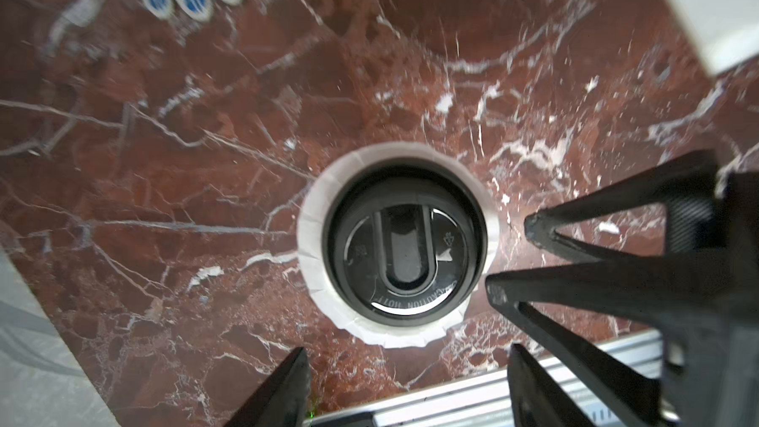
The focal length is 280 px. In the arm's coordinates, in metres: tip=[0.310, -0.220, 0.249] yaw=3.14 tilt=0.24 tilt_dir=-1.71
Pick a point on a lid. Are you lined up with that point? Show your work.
Lid: pixel (401, 251)
Going straight down, the gripper lands at: (400, 285)
Offset right in the image ≈ 0.001 m
Offset up in the image ≈ 0.017 m
Image right, in the arm's axes = (cos(yaw), sin(yaw)) = (cos(3.14), sin(3.14)) = (-1.000, 0.002)
Image up, in the arm's axes = (-sin(yaw), cos(yaw)) = (-0.002, -1.000)
Move = offset right · image right + offset up · image up = 0.001 · (-1.000, 0.002) + 0.017 · (-0.002, -1.000) = (-0.001, -0.017) m
Goal = tip + move = (0.310, -0.220) + (-0.001, -0.017) = (0.309, -0.237) m
Distance to move = √((-0.001)² + (-0.017)²) = 0.017 m
Lined up (within 0.02 m)? 0.017 < 0.02, so yes
